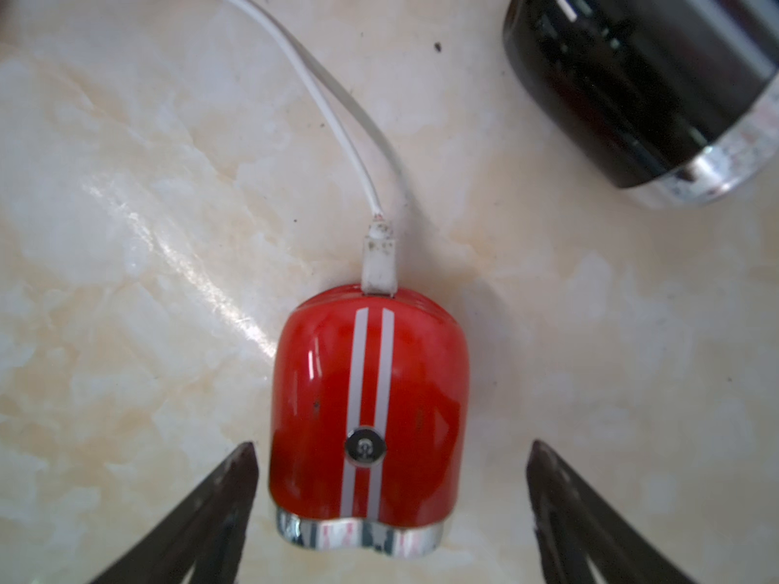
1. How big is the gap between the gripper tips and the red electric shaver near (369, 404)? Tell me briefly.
My estimate: 0.029 metres.
